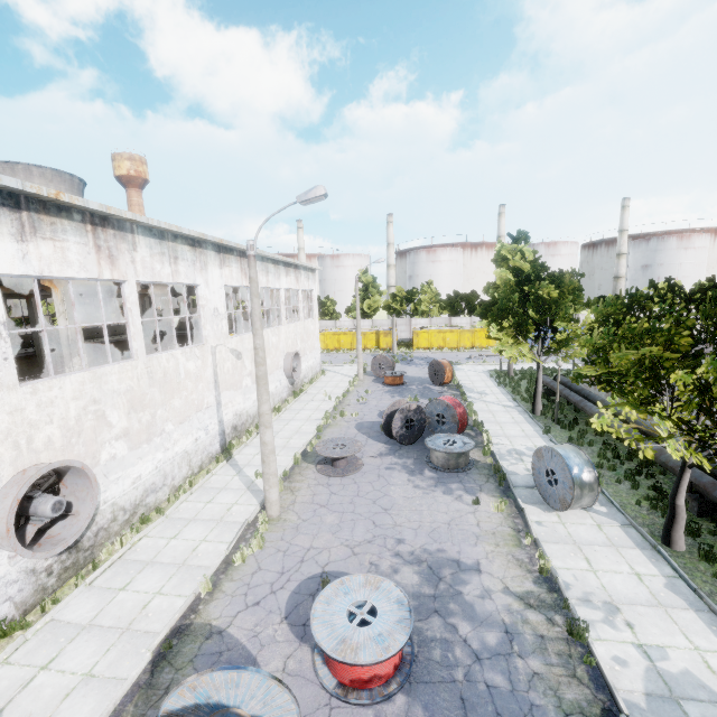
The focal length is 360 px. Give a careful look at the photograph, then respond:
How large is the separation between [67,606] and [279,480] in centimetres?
671

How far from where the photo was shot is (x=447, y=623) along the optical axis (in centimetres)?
795

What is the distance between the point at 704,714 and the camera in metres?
6.09

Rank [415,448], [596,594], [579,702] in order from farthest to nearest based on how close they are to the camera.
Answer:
[415,448]
[596,594]
[579,702]

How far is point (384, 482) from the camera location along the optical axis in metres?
14.1

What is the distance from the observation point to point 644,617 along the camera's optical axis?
7906 millimetres

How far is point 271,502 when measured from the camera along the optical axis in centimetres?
1198

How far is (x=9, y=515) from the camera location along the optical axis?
7.65m

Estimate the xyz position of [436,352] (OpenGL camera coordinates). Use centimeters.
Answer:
(975, 77, -4488)

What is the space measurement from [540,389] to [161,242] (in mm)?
20255

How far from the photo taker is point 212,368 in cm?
1647

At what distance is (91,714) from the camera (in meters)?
6.39

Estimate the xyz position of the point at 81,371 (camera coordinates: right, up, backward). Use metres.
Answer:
(-7.88, -0.37, -10.19)

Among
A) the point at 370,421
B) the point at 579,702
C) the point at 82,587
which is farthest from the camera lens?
the point at 370,421

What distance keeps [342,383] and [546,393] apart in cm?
1541

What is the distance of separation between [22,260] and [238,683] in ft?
32.9

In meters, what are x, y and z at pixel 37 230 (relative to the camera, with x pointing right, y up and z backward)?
(-7.97, 3.18, -8.90)

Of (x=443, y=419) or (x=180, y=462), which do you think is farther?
(x=443, y=419)

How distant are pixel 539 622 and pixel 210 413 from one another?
13980 mm

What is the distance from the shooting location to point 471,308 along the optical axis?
2243 inches

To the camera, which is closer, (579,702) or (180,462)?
(579,702)

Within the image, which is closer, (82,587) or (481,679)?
(481,679)

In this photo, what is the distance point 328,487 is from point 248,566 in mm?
4422
